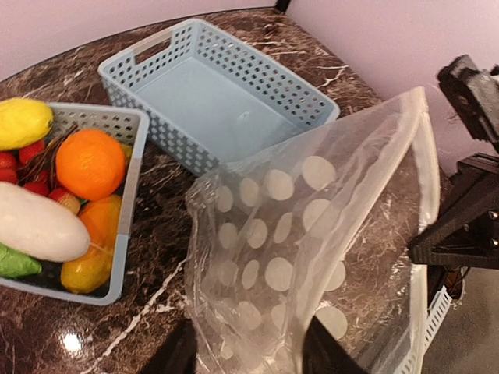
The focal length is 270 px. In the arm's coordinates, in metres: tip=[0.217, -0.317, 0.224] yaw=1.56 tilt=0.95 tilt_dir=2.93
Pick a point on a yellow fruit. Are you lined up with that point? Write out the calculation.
Yellow fruit: at (26, 118)
Where the gripper would land if lowered vertically: (197, 324)
Offset right in the picture ≈ -0.208 m
Offset up in the picture ≈ 0.169 m
Picture right, in the arm's axes = (cos(yaw), sin(yaw)) = (cos(1.56), sin(1.56)) = (0.011, 1.000)
Picture up, in the arm's axes = (-sin(yaw), cos(yaw)) = (-1.000, 0.011)
Move = offset right · picture right + offset up · picture up = -0.208 · (0.011, 1.000) + 0.169 · (-1.000, 0.011) = (-0.171, -0.206) m
New position = tip + move = (0.217, -0.317) + (-0.171, -0.206) = (0.046, -0.523) m
Distance to move = √((-0.171)² + (-0.206)²) = 0.268 m
Lined up (within 0.02 m)? 0.268 ≥ 0.02, so no
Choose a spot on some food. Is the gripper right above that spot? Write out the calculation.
Food: at (90, 157)
Where the gripper would land if lowered vertically: (197, 324)
Offset right in the picture ≈ -0.118 m
Offset up in the picture ≈ 0.134 m
Picture right, in the arm's axes = (cos(yaw), sin(yaw)) = (cos(1.56), sin(1.56)) = (0.011, 1.000)
Picture up, in the arm's axes = (-sin(yaw), cos(yaw)) = (-1.000, 0.011)
Move = offset right · picture right + offset up · picture up = -0.118 · (0.011, 1.000) + 0.134 · (-1.000, 0.011) = (-0.135, -0.117) m
New position = tip + move = (0.217, -0.317) + (-0.135, -0.117) = (0.082, -0.434) m
Distance to move = √((-0.135)² + (-0.117)²) = 0.179 m
Lined up (within 0.02 m)? 0.179 ≥ 0.02, so no
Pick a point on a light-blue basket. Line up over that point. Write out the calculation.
Light-blue basket: at (219, 100)
Where the gripper would land if lowered vertically: (197, 324)
Offset right in the picture ≈ 0.012 m
Offset up in the picture ≈ 0.335 m
Picture right, in the arm's axes = (cos(yaw), sin(yaw)) = (cos(1.56), sin(1.56)) = (0.011, 1.000)
Picture up, in the arm's axes = (-sin(yaw), cos(yaw)) = (-1.000, 0.011)
Move = offset right · picture right + offset up · picture up = 0.012 · (0.011, 1.000) + 0.335 · (-1.000, 0.011) = (-0.335, 0.016) m
New position = tip + move = (0.217, -0.317) + (-0.335, 0.016) = (-0.118, -0.301) m
Distance to move = √((-0.335)² + 0.016²) = 0.335 m
Lined up before moving (within 0.02 m)? 0.335 ≥ 0.02, so no
